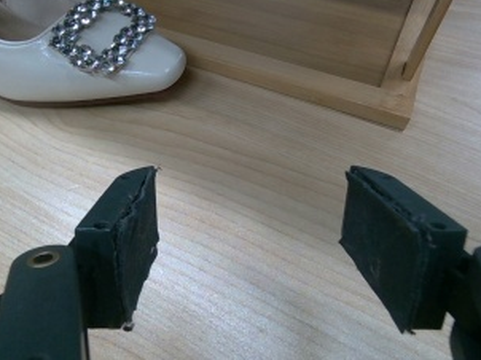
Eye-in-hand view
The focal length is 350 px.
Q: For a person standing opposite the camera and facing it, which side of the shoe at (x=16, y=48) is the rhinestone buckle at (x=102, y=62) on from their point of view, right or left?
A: left
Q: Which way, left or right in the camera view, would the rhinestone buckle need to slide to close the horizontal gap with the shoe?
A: left
